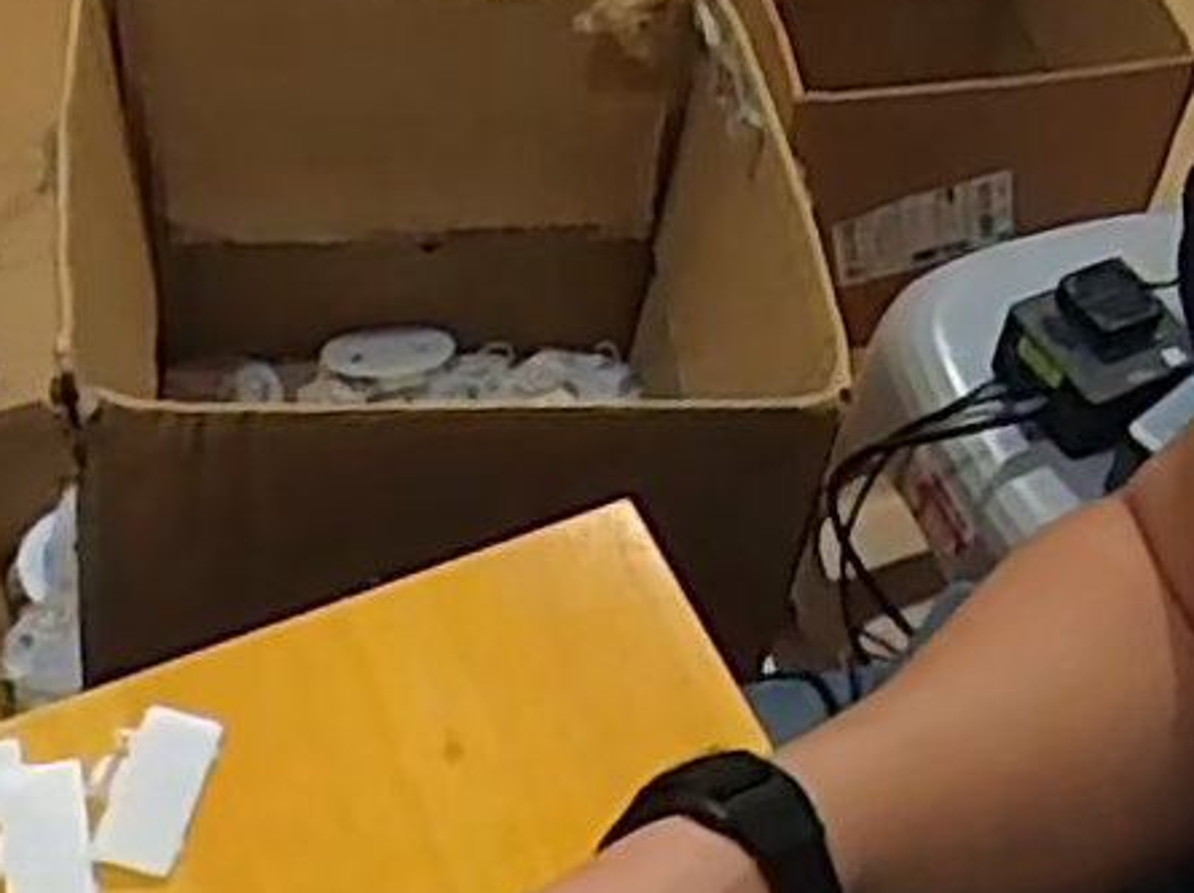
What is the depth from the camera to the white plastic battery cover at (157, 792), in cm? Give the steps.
Edge pixels: (183, 711), (123, 871)
True size across the line of sight ≈ 4.9 cm
Size in the image = √((183 − 123)² + (871 − 711)²) = 171 px
Focal length ≈ 1740 px
Depth = focal length × true size ÷ size in the image = 1740 × 4.9 ÷ 171 = 49.9 cm
